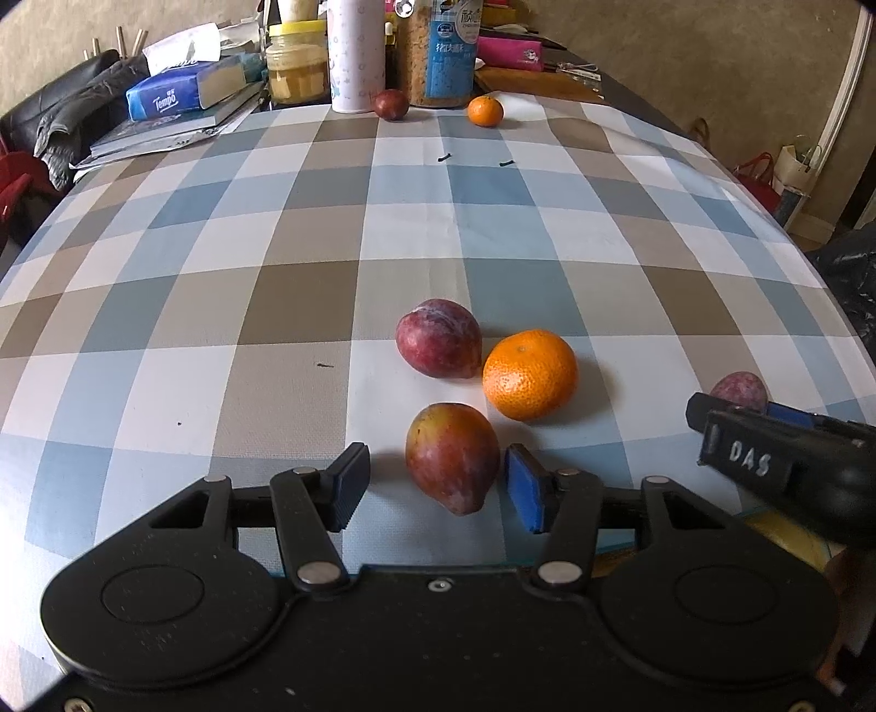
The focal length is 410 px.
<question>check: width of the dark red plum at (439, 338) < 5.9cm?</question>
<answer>Yes.</answer>
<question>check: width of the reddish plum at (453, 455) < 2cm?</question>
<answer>No.</answer>
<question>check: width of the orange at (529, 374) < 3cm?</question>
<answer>No.</answer>
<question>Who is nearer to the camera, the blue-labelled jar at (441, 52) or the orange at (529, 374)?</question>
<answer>The orange.</answer>
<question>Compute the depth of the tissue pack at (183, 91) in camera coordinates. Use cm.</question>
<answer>Roughly 36.1cm.</answer>
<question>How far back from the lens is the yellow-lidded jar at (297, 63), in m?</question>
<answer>Roughly 0.375m.</answer>
